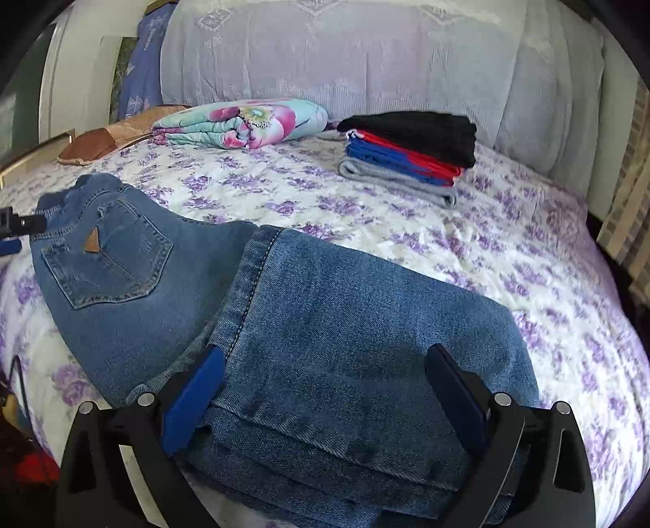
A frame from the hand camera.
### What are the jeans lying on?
a bed

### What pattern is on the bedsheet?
purple flowers on white

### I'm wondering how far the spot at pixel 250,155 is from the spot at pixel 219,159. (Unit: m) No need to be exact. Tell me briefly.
Looks like 0.08 m.

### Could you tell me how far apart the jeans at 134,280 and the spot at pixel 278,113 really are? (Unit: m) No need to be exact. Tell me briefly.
Approximately 0.57 m.

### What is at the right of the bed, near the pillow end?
It is a stack of folded clothes in black, red, blue and grey.

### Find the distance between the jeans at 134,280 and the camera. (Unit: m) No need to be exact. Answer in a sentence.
That's 0.14 m.

